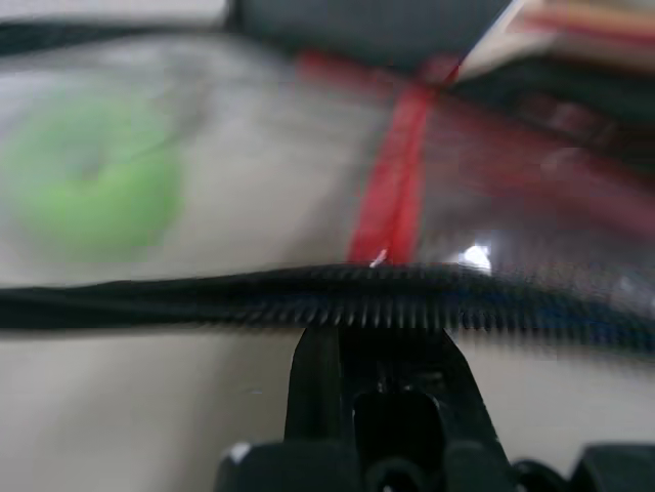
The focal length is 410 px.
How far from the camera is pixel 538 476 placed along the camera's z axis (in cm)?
5.3

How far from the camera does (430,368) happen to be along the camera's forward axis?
0.06 meters

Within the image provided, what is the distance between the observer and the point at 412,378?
6.2 centimetres

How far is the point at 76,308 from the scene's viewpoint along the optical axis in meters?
0.10

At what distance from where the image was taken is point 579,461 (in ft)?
0.17

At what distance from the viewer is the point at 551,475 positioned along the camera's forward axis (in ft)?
0.17

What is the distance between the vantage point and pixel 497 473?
5.3 cm
